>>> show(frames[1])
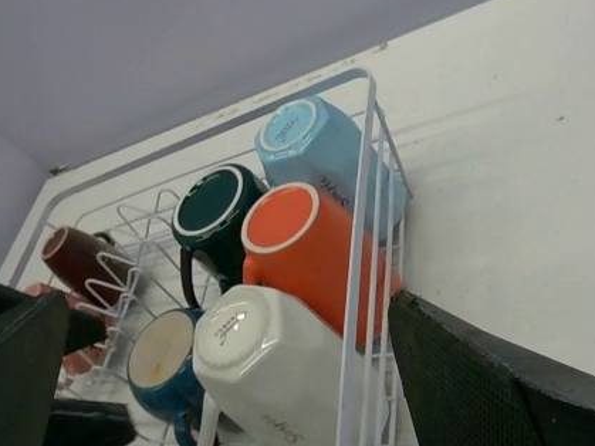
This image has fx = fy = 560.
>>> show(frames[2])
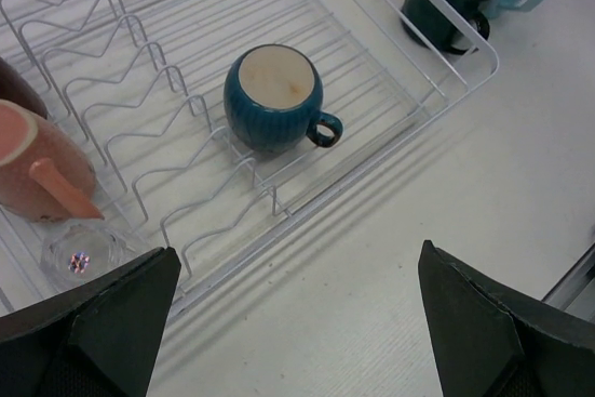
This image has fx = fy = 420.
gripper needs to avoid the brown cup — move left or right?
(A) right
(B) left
(A)
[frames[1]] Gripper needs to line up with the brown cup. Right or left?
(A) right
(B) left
(B)
